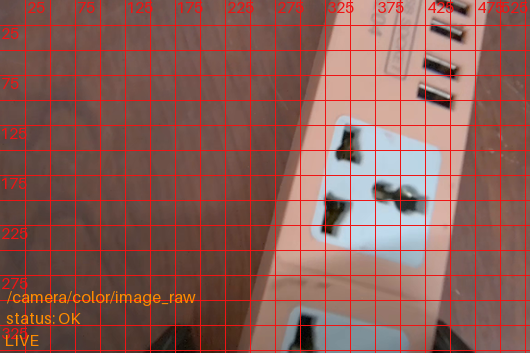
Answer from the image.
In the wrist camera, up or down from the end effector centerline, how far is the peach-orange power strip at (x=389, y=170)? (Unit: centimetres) Should be 4.6 cm up.
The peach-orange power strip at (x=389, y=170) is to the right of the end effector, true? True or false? True
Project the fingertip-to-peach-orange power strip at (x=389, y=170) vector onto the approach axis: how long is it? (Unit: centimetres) Roughly 1.3 cm ahead of the tips.
